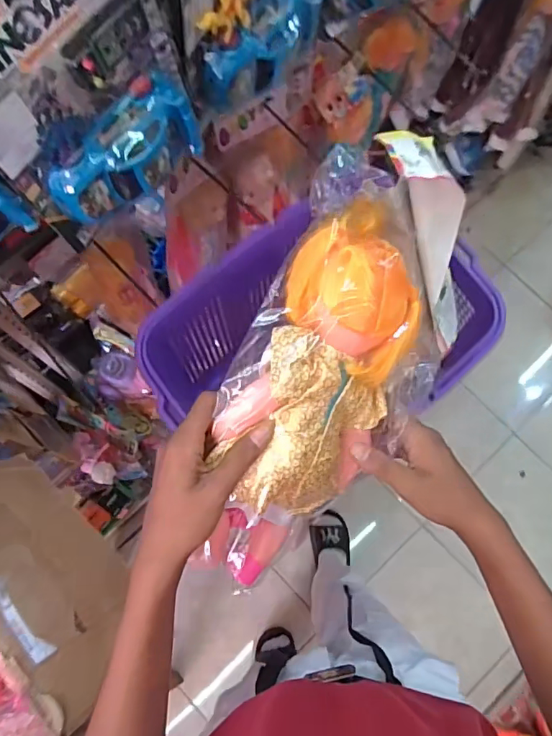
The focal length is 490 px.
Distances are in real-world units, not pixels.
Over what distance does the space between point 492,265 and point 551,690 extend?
1.424 m

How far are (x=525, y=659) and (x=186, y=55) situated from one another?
0.628 meters

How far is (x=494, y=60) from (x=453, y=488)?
1.206 metres

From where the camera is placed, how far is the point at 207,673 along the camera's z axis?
120.0 cm

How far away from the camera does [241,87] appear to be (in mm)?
603

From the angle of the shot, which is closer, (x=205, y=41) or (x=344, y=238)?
(x=344, y=238)

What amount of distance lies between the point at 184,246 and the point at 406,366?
2.084ft

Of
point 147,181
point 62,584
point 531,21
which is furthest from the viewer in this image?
point 531,21

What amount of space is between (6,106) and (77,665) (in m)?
0.459

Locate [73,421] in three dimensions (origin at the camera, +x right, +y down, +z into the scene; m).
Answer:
(-0.496, 0.151, 1.219)

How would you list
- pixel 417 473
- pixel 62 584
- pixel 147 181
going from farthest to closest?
pixel 147 181, pixel 62 584, pixel 417 473

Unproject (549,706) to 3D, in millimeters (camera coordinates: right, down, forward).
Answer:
(217, 271, 342)

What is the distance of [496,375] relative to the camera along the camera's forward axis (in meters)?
1.546

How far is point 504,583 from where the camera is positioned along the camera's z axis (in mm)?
367

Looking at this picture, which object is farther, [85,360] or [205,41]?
[85,360]

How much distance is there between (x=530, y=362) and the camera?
1.505 meters

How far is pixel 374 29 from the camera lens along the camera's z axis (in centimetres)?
101.1

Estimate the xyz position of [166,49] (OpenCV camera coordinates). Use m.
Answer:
(-0.100, -0.283, 0.525)

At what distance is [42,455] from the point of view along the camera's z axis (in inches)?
28.22

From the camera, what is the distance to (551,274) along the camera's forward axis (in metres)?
1.665

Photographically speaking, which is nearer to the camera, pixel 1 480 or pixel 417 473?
pixel 417 473

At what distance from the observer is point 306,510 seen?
1.402ft

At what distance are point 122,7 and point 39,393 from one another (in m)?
0.919
